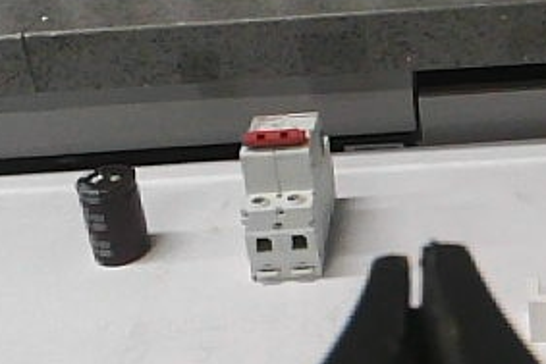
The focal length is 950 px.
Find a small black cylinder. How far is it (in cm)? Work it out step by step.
Location: (107, 191)
Edges: (102, 166), (124, 264)
Apparent size = √((124 - 102)² + (264 - 166)²) = 100 px
Actual size ≈ 5.3 cm
Depth = focal length × actual size / apparent size = 950 × 5.3 / 100 = 50.4 cm
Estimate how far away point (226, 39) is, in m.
0.567
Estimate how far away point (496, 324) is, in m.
0.093
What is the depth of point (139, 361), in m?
0.433
